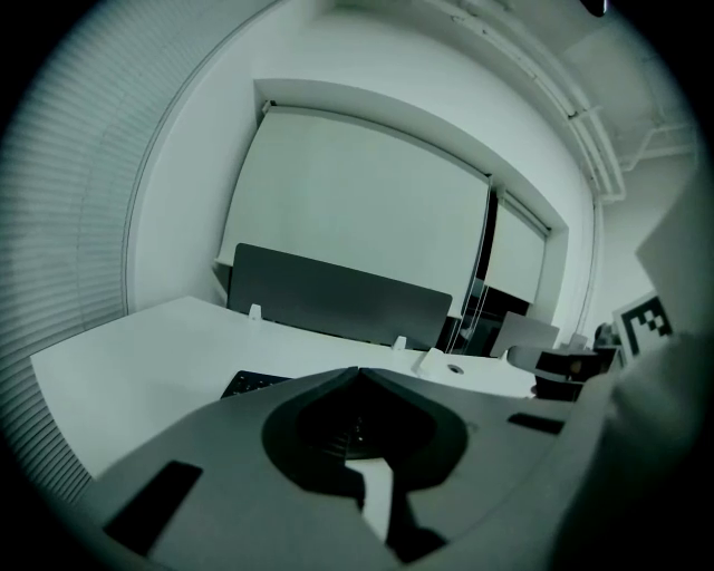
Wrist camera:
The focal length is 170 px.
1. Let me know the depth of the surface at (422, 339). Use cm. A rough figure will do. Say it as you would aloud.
Sixty-one centimetres
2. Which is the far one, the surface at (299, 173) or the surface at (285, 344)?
The surface at (299, 173)
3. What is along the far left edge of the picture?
Horizontal slatted blinds
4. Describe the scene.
A fisheye view shows a white desk with a dark divider panel at its back and part of a black keyboard on it. Behind it are a white wall and shaded windows, with pipes along the ceiling. Grey and black gripper parts fill the foreground, and a black-and-white square marker is at the right.
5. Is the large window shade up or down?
The large window shade is pulled down.
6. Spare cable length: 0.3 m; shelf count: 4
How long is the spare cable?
0.3 m
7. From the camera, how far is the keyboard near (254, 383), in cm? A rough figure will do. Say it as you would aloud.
Twenty-six centimetres
